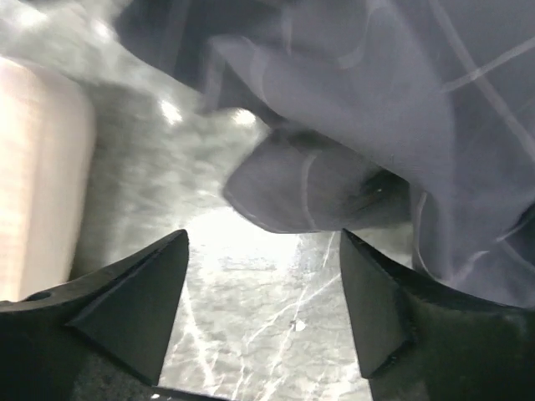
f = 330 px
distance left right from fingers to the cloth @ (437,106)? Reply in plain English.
About 8.9 cm right.

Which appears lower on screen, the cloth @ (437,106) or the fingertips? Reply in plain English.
The fingertips are lower in the camera image.

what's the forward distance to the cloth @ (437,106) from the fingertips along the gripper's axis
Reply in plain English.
Around 6.4 cm to go.

